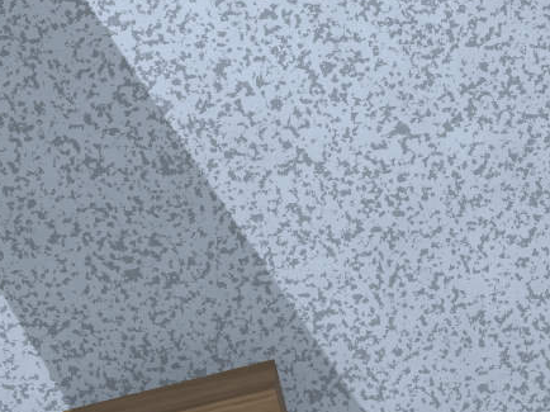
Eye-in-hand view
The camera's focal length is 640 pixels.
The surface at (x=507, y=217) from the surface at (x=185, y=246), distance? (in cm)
14 centimeters
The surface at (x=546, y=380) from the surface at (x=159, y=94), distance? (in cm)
21 centimeters
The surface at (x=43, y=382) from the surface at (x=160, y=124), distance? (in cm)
12 centimeters
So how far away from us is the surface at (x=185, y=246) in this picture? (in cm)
28 centimeters
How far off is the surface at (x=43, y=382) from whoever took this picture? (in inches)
11 inches
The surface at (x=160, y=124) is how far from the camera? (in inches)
11 inches
